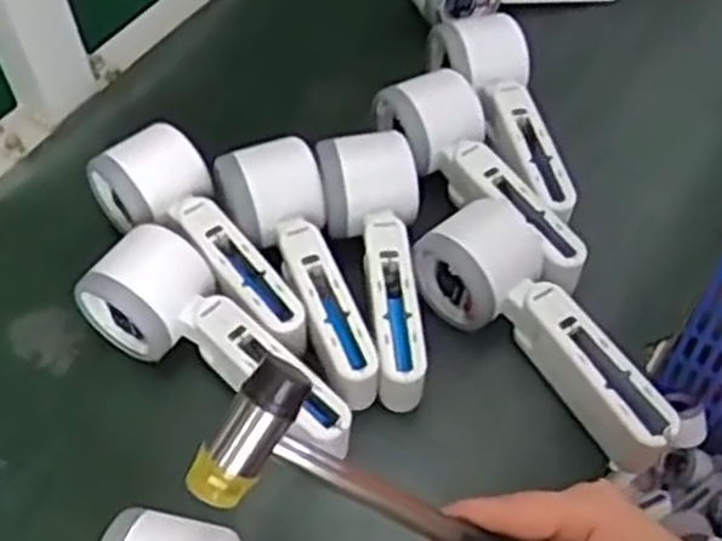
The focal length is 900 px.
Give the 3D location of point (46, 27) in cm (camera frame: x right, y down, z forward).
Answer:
(-19.2, -14.9, 55.7)

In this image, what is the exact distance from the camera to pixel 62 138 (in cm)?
59.7

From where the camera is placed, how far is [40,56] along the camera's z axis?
0.564 meters

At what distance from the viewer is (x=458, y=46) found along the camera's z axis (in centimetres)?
57.4

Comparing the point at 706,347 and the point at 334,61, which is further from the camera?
the point at 706,347

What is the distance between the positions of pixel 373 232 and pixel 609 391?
15.2 cm

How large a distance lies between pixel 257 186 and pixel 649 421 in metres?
0.246

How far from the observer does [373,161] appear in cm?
53.0

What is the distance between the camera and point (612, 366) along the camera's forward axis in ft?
1.490

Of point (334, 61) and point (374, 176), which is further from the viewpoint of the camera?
point (334, 61)

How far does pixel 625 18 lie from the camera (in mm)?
724

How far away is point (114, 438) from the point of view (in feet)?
1.566

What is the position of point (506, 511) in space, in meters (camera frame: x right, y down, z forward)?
(0.063, 0.105, 0.393)

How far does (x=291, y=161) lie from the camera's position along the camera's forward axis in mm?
524

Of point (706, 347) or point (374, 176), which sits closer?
point (374, 176)

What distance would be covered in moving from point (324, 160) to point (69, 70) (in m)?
0.196

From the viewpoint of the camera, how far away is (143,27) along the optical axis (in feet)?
2.204

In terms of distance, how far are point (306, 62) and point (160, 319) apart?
0.248 meters

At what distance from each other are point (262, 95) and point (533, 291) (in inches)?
9.92

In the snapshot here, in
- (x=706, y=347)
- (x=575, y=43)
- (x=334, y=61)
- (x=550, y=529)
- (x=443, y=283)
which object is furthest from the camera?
(x=706, y=347)

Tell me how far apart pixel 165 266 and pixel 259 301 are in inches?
2.20

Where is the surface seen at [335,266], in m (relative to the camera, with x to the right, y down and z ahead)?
(-0.014, -0.002, 0.487)

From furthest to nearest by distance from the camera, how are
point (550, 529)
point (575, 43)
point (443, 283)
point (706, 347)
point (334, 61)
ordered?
point (706, 347)
point (575, 43)
point (334, 61)
point (443, 283)
point (550, 529)
